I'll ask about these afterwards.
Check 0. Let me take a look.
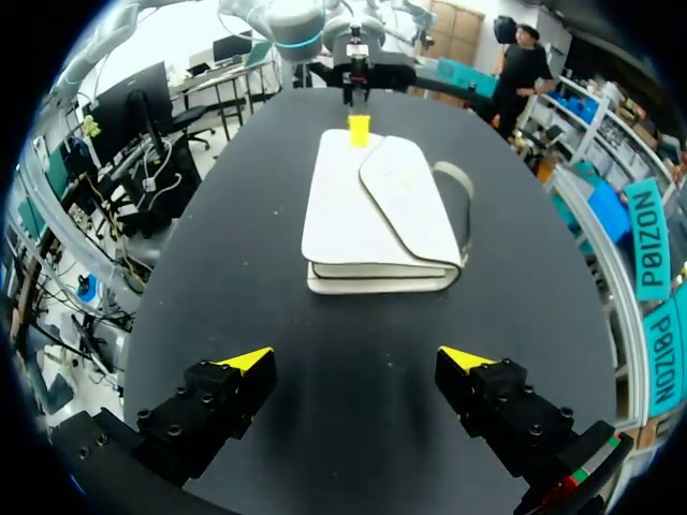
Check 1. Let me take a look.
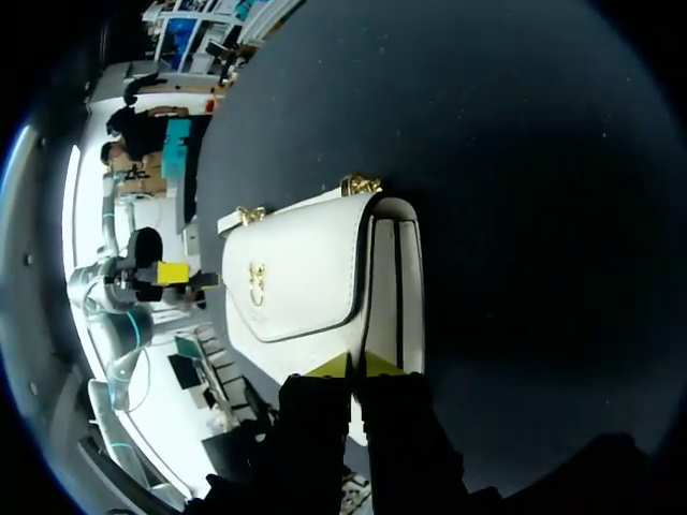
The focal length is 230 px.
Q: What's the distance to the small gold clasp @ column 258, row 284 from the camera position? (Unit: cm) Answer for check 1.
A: 15.0
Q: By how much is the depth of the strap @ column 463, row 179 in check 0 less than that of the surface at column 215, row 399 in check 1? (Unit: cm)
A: 217.9
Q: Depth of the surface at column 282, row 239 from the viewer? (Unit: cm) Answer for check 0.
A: 22.9
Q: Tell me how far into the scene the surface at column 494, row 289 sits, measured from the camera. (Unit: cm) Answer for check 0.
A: 22.0
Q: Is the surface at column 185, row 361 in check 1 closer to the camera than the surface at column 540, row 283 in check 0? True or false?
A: false
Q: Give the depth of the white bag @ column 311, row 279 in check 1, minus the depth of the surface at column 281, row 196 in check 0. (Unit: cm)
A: -15.0
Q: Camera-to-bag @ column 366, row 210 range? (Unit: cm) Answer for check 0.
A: 18.5
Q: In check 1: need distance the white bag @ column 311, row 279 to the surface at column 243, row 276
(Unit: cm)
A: 8.5
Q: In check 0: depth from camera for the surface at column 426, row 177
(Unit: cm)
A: 22.3
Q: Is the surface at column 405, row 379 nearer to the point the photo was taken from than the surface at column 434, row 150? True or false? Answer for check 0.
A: true
